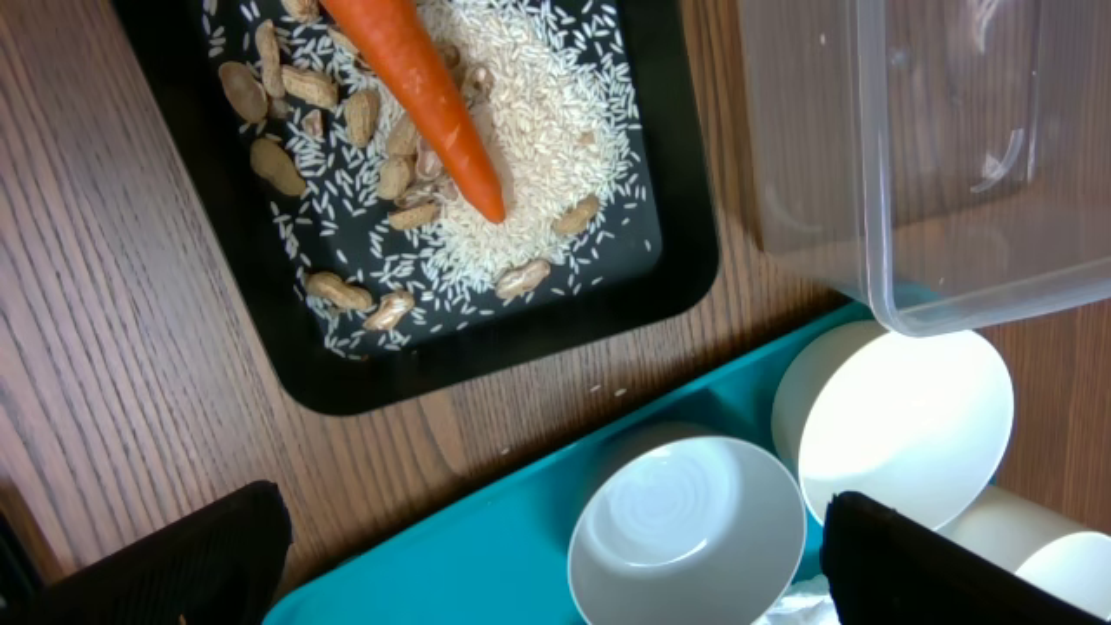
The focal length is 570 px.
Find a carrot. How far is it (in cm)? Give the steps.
Position in the image: (426, 96)
Endpoints: (406, 113), (454, 78)
Size in pixels = sqrt((454 - 406)^2 + (113 - 78)^2) = 59 px
True size ≈ 2.2 cm
Depth = focal length * true size / size in pixels = 570 * 2.2 / 59 = 21.3 cm
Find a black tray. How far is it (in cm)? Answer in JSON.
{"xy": [684, 261], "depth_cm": 25.9}
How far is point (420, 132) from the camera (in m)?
0.21
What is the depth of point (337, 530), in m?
0.28
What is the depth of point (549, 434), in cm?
29.2
